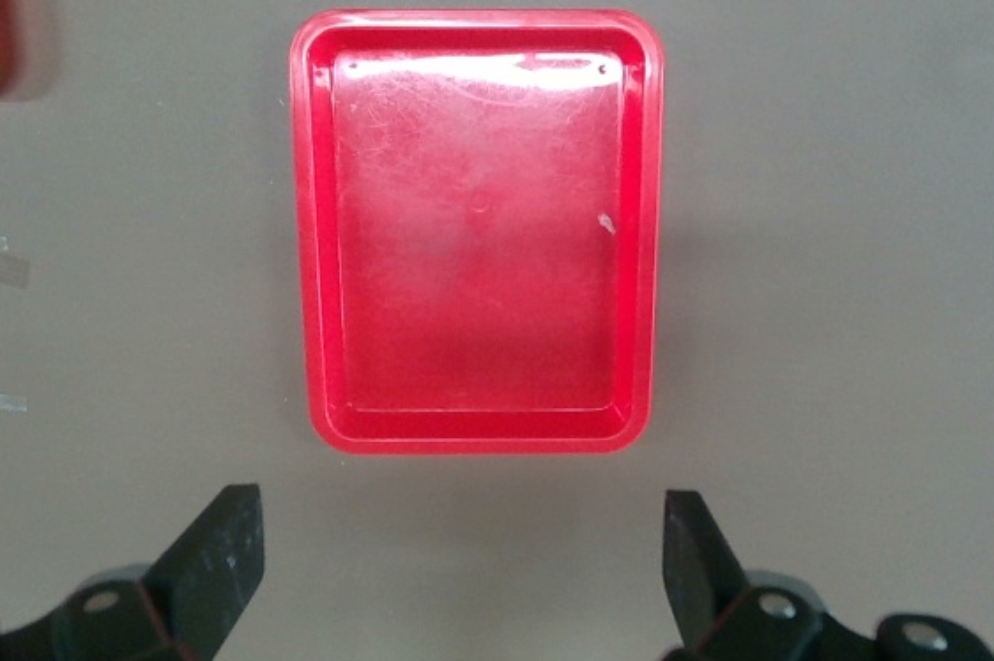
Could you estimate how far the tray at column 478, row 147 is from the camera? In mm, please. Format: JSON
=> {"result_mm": 519}
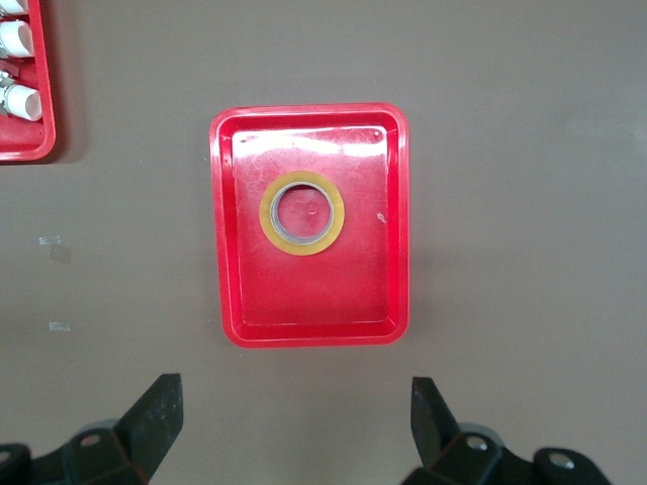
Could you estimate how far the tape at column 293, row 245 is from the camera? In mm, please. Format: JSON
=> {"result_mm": 519}
